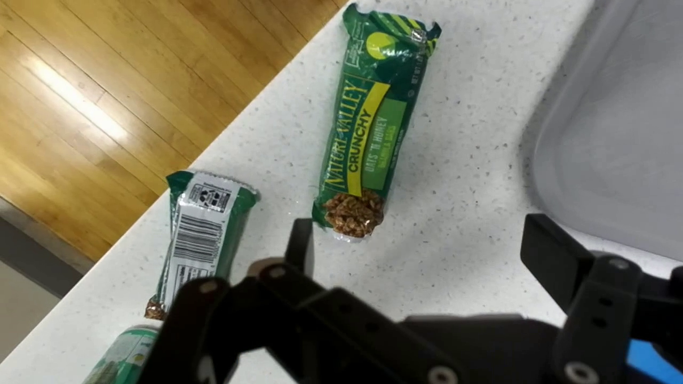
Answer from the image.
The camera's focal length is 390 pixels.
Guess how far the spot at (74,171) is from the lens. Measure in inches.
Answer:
48.9
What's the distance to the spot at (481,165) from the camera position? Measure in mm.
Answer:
238
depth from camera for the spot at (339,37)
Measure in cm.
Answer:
21.0
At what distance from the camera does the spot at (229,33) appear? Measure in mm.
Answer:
1030
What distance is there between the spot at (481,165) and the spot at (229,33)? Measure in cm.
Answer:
96.7
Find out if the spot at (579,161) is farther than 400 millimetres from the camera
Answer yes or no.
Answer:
No.
